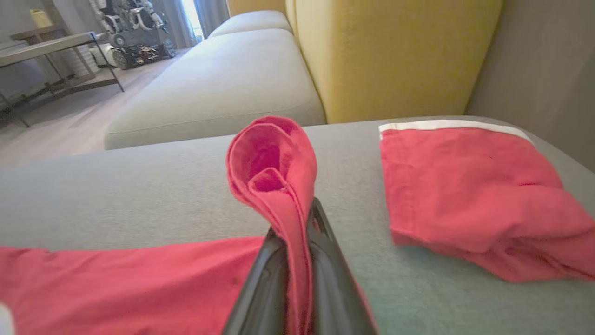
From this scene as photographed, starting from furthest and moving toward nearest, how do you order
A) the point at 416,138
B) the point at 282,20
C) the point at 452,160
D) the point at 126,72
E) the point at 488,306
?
the point at 126,72 → the point at 282,20 → the point at 416,138 → the point at 452,160 → the point at 488,306

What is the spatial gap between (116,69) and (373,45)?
339.7cm

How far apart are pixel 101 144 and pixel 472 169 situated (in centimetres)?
163.5

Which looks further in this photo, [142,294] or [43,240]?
[43,240]

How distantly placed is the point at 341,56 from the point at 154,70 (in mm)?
2739

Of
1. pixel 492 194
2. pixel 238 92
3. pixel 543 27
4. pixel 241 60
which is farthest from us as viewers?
pixel 241 60

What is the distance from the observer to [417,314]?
152 mm

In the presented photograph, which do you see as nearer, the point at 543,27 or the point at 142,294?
the point at 142,294

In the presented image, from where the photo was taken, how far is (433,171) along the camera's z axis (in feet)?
0.631

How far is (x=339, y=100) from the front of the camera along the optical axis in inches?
19.58

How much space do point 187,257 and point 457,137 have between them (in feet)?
0.860

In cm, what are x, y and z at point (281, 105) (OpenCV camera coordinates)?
(-3.9, -19.1, 54.2)

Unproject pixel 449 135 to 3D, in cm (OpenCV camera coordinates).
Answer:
(14.5, -4.9, 21.7)

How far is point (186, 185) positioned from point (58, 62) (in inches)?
127.83

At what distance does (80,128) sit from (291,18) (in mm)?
1548

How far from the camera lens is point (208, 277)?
159mm

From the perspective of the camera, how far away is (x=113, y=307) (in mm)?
149

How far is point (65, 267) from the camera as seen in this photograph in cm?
17.9

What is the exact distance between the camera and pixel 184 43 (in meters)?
3.086

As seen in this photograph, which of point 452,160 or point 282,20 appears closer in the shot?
point 452,160

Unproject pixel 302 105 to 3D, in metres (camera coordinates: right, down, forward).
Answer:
(0.010, -0.195, 0.555)

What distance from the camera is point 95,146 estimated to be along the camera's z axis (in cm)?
122.7

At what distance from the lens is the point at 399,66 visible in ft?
1.409
